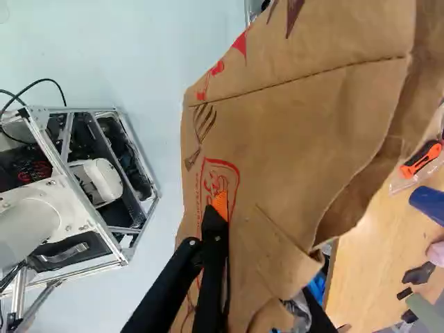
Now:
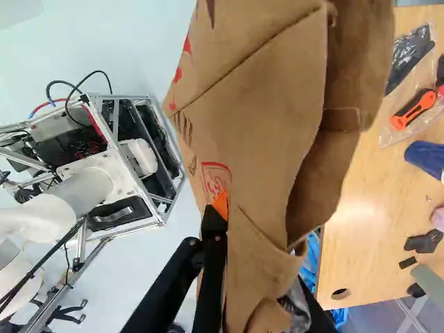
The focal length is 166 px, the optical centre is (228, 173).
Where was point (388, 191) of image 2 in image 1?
[393, 232]
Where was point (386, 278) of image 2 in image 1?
[384, 309]
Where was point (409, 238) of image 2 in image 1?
[407, 272]
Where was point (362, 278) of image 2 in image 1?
[363, 312]
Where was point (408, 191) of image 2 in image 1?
[410, 231]
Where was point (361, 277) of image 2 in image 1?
[362, 312]
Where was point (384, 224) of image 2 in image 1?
[387, 262]
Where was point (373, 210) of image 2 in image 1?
[379, 251]
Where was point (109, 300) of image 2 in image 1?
out of view
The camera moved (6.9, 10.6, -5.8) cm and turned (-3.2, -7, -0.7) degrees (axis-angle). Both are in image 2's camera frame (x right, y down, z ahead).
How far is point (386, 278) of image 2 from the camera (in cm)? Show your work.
Match in image 1: (384, 309)
Lens distortion: too large to triangulate
Depth by eye ≈ 66.4 cm
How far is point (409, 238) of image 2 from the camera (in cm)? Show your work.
Match in image 1: (407, 272)
Lens distortion: too large to triangulate
Depth by eye ≈ 56.3 cm
